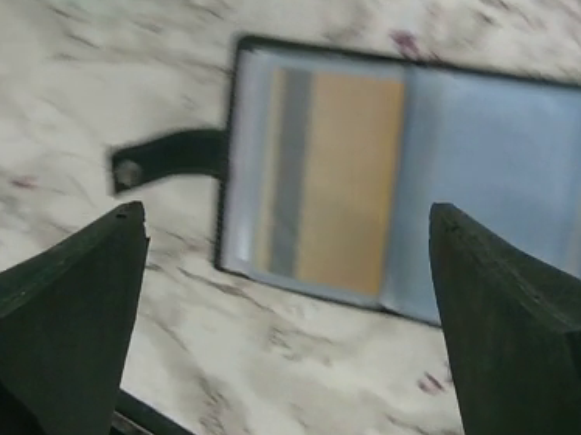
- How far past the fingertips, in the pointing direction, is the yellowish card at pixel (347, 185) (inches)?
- About 2.3 in.
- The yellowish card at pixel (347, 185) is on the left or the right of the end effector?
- Right.
